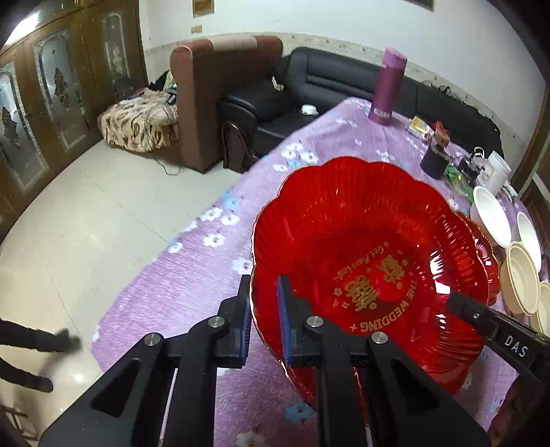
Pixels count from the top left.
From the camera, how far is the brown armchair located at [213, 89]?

107.1 cm

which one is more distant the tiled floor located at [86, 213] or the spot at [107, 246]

the tiled floor located at [86, 213]

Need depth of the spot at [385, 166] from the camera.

16.9 cm

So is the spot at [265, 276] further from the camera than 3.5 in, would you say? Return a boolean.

true

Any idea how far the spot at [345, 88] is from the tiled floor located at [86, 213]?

218.4 cm

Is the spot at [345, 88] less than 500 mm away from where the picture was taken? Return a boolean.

false

